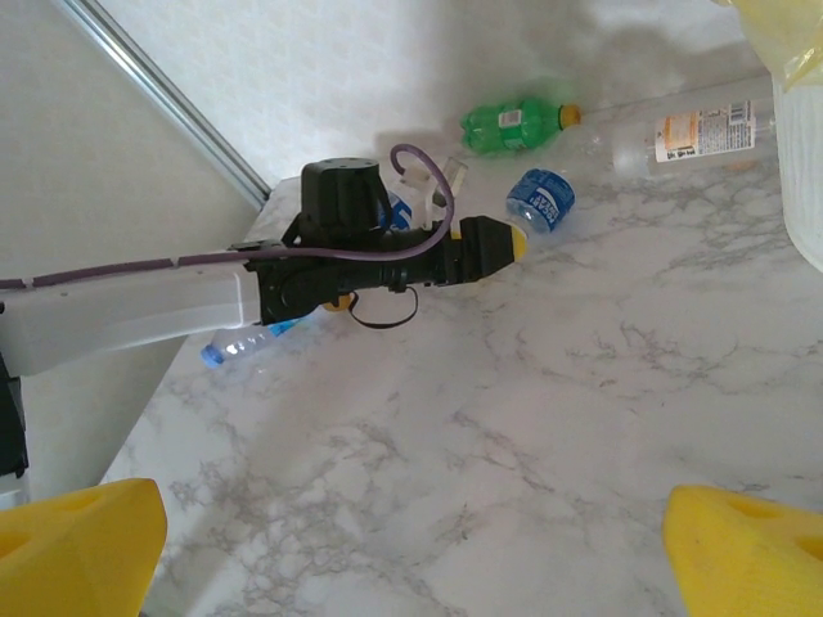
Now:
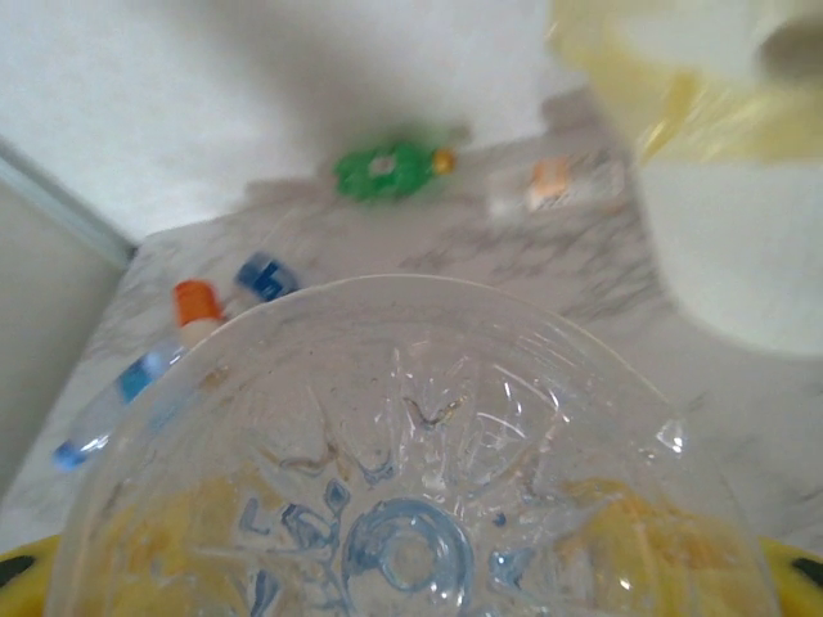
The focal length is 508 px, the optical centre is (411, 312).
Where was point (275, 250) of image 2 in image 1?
[401, 194]
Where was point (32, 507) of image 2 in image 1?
[181, 395]
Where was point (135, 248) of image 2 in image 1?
[270, 192]
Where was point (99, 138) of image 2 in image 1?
[256, 86]
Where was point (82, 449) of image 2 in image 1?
[223, 350]
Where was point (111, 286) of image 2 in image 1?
[247, 223]
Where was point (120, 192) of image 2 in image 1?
[265, 137]
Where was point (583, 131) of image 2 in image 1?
[719, 90]
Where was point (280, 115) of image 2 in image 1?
[418, 67]
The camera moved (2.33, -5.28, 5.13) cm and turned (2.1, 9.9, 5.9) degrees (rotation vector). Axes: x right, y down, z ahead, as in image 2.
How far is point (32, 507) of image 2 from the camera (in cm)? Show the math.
Same point in image 1: (181, 395)
Lens distortion: small
Without the rotation = (181, 395) rotated by (-2.1, -9.9, -5.9) degrees = (75, 454)
Parallax in y = 454 - 507 = -53 px
Pixels from centre = 454 - 312 = 142 px
Depth = (focal length × move down - pixels from centre × move ahead) / parallax = (508 × (-5.28) - 142 × 5.13) / (-53) = (-2682.24 - 728.46) / (-53) = -3410.7 / (-53) = 64.4 cm
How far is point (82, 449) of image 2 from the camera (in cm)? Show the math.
Same point in image 1: (223, 350)
Lens distortion: small
Without the rotation = (223, 350) rotated by (-2.1, -9.9, -5.9) degrees = (121, 398)
Parallax in y = 398 - 449 = -51 px
Pixels from centre = 398 - 312 = 86 px
Depth = (focal length × move down - pixels from centre × move ahead) / parallax = (508 × (-5.28) - 86 × 5.13) / (-51) = (-2682.24 - 441.18) / (-51) = -3123.42 / (-51) = 61.2 cm
